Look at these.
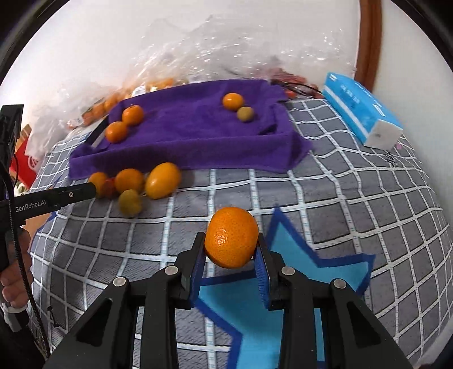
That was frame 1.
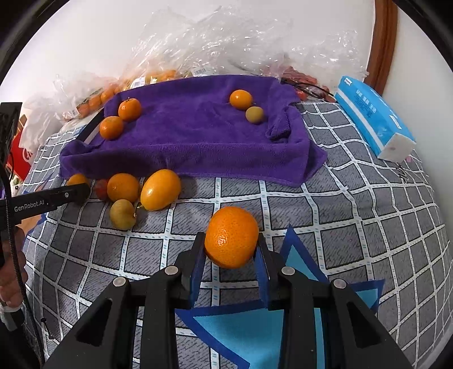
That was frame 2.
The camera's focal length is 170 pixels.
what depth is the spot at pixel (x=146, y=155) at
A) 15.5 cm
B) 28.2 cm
A
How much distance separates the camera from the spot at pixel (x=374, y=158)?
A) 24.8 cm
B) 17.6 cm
B
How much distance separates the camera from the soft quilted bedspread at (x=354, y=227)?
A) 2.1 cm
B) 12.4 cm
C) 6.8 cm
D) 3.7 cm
B
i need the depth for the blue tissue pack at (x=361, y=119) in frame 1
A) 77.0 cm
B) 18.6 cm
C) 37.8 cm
B
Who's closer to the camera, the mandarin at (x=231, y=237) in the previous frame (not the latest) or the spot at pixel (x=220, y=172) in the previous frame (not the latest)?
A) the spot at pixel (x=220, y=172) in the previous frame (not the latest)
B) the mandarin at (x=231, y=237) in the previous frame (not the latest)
B
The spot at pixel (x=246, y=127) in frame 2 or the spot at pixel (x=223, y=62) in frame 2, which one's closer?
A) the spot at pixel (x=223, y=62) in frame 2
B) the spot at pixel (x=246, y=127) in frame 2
B
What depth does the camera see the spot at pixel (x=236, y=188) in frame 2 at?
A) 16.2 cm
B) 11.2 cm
A
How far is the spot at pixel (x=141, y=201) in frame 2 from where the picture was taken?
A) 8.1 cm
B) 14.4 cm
B
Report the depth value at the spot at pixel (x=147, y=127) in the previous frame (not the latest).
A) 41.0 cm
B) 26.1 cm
B
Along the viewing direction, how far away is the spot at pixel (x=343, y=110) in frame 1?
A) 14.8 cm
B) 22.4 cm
B
